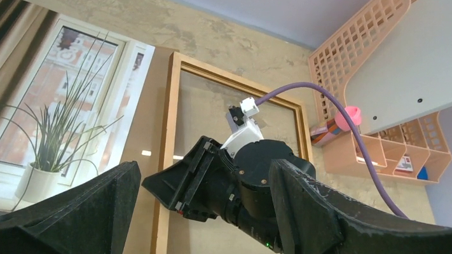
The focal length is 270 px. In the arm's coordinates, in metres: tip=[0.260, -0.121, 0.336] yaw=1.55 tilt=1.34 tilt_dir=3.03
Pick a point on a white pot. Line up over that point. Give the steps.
White pot: at (38, 183)
Where the gripper would land: (132, 229)
Offset right in the picture ≈ -0.139 m
Offset up in the picture ≈ 0.052 m
Picture right, in the arm's axes = (cos(yaw), sin(yaw)) = (cos(1.55), sin(1.55)) = (0.021, 1.000)
Picture up, in the arm's axes = (-sin(yaw), cos(yaw)) = (-1.000, 0.021)
Move = offset right * picture right + offset up * picture up = -0.139 * (0.021, 1.000) + 0.052 * (-1.000, 0.021) = (-0.055, -0.138) m
Goal = tip + move = (0.260, -0.121) + (-0.055, -0.138) = (0.205, -0.259) m
Length of the move = sqrt((-0.055)^2 + (-0.138)^2) = 0.149 m
Already lined up (within 0.02 m)? 0.149 >= 0.02, so no
